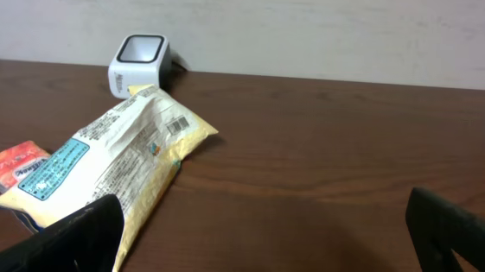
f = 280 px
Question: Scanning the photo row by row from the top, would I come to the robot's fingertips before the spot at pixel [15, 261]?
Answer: Yes.

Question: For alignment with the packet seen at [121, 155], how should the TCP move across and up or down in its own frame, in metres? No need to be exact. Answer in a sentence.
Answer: The gripper should go 0.14 m left and 0.08 m down.

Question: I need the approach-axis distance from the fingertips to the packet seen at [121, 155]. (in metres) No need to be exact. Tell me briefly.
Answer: Looks like 0.16 m.

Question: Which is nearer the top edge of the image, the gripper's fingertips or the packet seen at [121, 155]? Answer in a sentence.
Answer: The packet seen at [121, 155] is nearer the top of the image than the gripper's fingertips.

